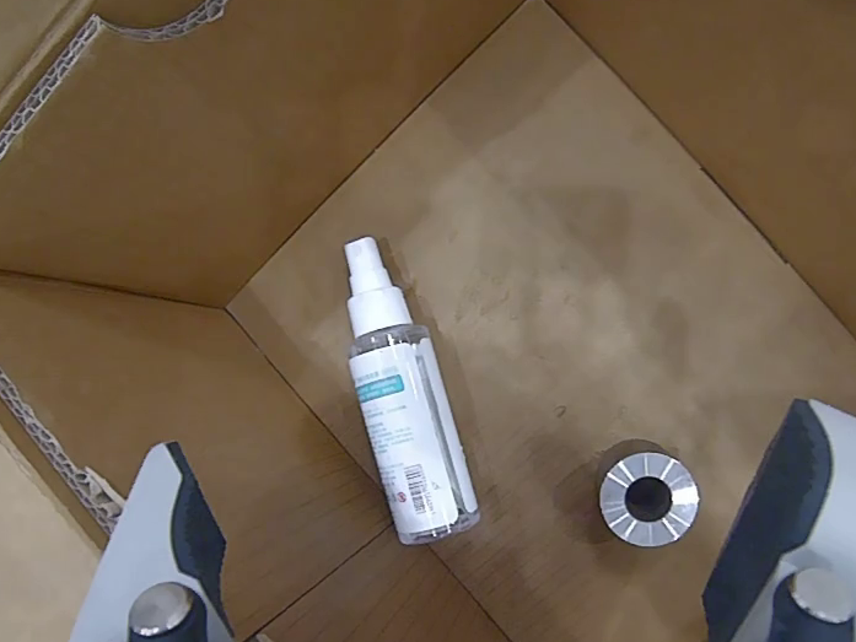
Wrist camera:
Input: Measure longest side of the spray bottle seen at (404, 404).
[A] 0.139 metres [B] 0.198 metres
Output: [A] 0.139 metres
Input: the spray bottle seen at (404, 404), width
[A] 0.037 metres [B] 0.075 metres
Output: [A] 0.037 metres
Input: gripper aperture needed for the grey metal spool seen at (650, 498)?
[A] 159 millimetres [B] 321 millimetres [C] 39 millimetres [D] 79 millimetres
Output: [C] 39 millimetres
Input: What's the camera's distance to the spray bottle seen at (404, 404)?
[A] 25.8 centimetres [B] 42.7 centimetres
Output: [A] 25.8 centimetres
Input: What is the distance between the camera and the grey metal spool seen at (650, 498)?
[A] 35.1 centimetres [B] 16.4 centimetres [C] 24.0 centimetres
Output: [C] 24.0 centimetres
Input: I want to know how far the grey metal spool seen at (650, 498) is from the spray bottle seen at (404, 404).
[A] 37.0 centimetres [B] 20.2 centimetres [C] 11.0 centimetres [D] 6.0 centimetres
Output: [C] 11.0 centimetres
